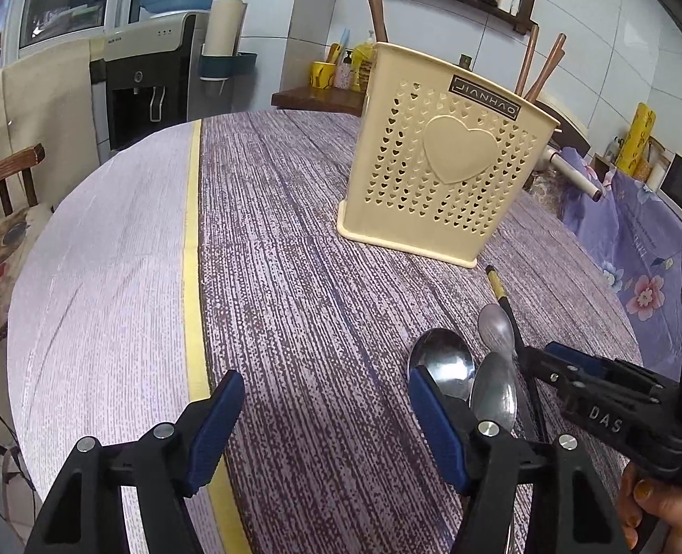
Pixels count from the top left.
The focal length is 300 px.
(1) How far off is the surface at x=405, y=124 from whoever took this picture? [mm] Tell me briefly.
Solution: About 171 mm.
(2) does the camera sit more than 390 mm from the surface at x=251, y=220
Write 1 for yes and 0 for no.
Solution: 0
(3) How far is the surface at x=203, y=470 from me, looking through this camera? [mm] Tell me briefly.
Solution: About 62 mm from the camera.
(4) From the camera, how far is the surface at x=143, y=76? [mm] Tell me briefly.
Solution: That's 498 mm.
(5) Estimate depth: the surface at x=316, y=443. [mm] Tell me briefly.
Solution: 119 mm or so.
